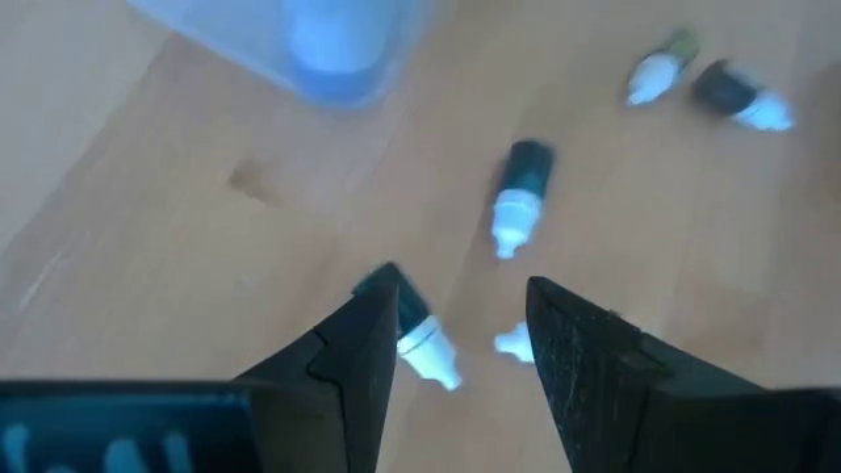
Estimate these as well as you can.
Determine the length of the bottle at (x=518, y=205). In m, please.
0.050

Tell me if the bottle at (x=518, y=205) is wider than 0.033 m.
no

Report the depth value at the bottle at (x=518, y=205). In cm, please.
16.3

